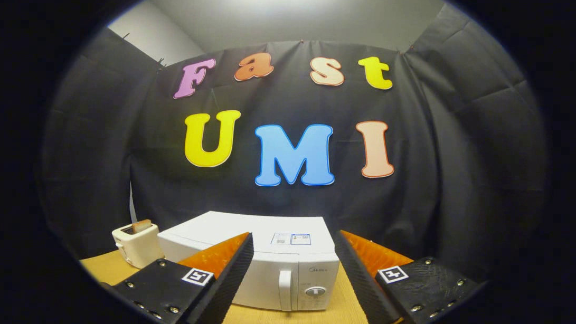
Locate a round dial and estimate the distance from the camera (cm).

(314, 292), 23 cm

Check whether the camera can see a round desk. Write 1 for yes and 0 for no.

0

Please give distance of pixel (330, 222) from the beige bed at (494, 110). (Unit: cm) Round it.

no beige bed in view

